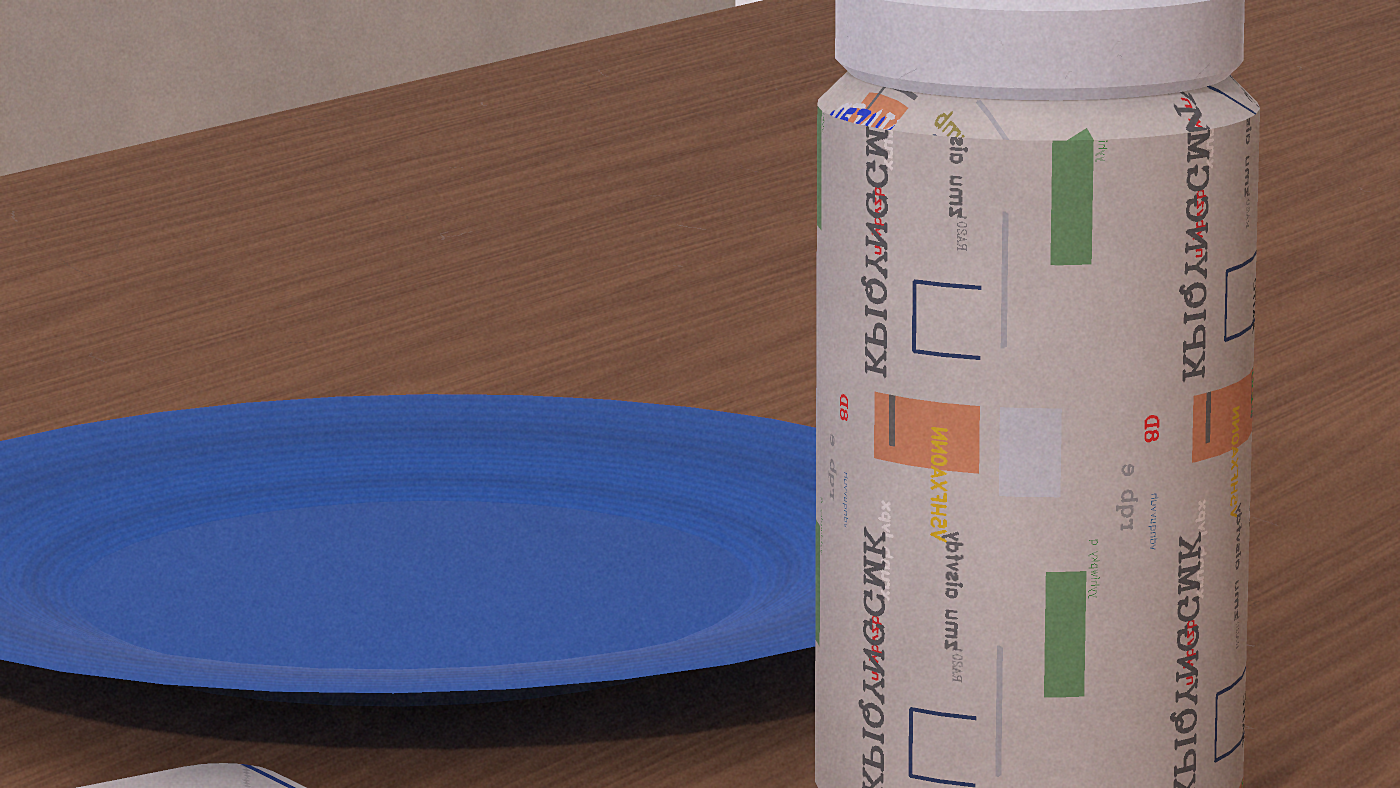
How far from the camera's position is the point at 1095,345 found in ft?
2.156

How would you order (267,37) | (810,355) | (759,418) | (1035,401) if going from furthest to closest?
1. (267,37)
2. (810,355)
3. (759,418)
4. (1035,401)

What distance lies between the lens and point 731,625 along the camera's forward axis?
0.774m

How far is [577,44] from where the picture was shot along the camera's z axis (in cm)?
149.5

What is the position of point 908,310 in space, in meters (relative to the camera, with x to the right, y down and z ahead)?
(0.030, -0.012, 0.662)

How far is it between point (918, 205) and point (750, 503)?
20.2 cm

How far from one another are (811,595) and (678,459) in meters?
0.099

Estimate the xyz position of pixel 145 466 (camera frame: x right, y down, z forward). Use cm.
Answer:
(-10.5, 1.4, 87.3)

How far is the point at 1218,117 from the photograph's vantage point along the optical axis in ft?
2.173

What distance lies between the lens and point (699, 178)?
1.252 m

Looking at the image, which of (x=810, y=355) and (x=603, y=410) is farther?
(x=810, y=355)

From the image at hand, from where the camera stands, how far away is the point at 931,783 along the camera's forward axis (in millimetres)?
675

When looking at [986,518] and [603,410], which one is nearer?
[986,518]

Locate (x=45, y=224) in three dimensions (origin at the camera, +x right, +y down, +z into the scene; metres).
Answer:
(-0.168, -0.044, 1.188)

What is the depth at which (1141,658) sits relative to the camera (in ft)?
2.198

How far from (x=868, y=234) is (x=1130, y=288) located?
0.039m

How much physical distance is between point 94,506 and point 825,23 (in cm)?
72.0

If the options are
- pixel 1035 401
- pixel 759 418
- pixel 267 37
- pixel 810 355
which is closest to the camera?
pixel 1035 401

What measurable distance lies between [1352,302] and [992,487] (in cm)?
44.1

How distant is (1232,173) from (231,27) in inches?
35.54

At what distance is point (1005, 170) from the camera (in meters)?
0.652

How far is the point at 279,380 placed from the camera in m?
1.007
